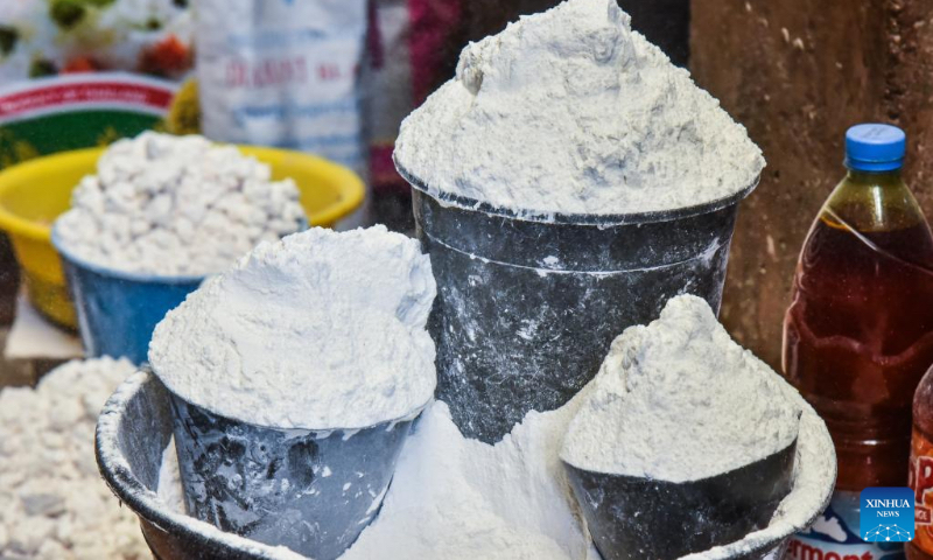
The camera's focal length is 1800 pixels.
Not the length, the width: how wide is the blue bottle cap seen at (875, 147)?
29mm
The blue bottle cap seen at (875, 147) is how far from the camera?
868mm
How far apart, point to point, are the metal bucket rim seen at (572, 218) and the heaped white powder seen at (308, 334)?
125mm
